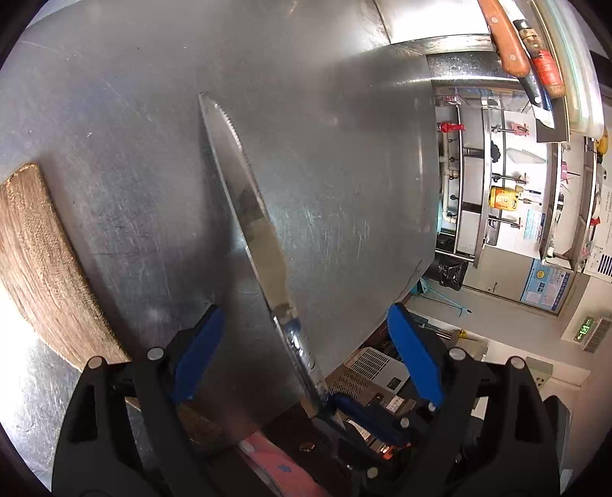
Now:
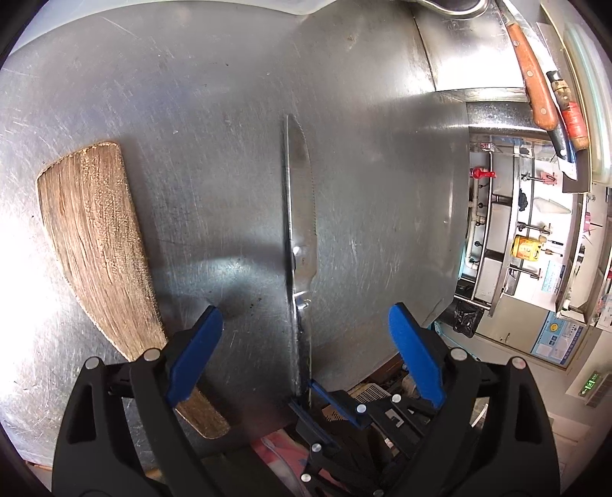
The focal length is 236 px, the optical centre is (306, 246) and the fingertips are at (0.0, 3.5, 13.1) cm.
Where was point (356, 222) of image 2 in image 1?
[310, 193]
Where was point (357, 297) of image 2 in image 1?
[325, 273]
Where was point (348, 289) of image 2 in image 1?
[313, 267]
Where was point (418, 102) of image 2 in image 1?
[371, 58]
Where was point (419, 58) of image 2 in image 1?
[368, 11]
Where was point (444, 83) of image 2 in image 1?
[399, 35]
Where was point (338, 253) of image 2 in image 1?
[294, 230]
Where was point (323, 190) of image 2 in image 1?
[263, 163]
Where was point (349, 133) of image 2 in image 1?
[293, 99]
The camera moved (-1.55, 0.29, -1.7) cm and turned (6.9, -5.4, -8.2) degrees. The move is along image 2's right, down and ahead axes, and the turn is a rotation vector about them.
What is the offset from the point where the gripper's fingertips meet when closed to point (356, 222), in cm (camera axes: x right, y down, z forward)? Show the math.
Same point in image 1: (310, 193)
Lens distortion: small
With the camera's turn undone = (310, 193) rotated by (-6.9, 5.4, 8.2) degrees = (337, 225)
Shift in x = 337 - 356 = -19 px
Pixels from centre = 337 - 306 = 31 px
Depth = (focal length × move right - pixels from centre × move ahead) / shift = (236 × (-1.55) - 31 × (-1.7)) / (-19) = (-365.8 - (-52.7)) / (-19) = -313.1 / (-19) = 16.5 cm
Right of the camera = (x - centre x) × depth / focal length = (356 - 306) × 16.5 / 236 = 3.5 cm
Down from the camera = (y - centre y) × depth / focal length = (222 - 246) × 16.5 / 236 = -1.7 cm
Offset = (right, down, depth) - fingertips = (3.5, -1.7, 16.5) - (0.0, 3.5, 13.1) = (3.5, -5.2, 3.4) cm
Between the fingers? no
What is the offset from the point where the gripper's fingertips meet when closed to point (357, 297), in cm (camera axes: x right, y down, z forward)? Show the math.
Same point in image 1: (325, 273)
Lens distortion: too large to triangulate
Estimated depth ≈ 18.5 cm
Right of the camera ≈ 4.1 cm
Down from the camera ≈ 4.2 cm
Offset = (right, down, depth) - fingertips = (4.1, 4.2, 18.5) - (0.0, 3.5, 13.1) = (4.1, 0.7, 5.4) cm
Between the fingers? no
